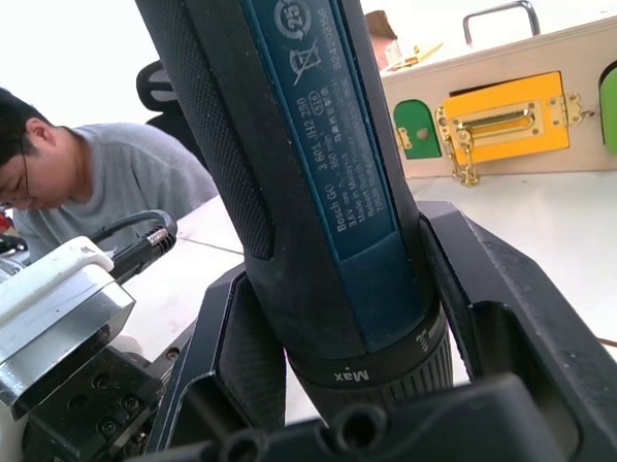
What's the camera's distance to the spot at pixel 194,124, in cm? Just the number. 6.4
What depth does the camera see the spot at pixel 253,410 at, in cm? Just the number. 6.6
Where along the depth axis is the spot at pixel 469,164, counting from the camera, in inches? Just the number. 15.5
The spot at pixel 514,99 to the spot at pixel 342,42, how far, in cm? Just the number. 34.7
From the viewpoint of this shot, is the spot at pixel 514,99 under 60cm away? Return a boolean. true
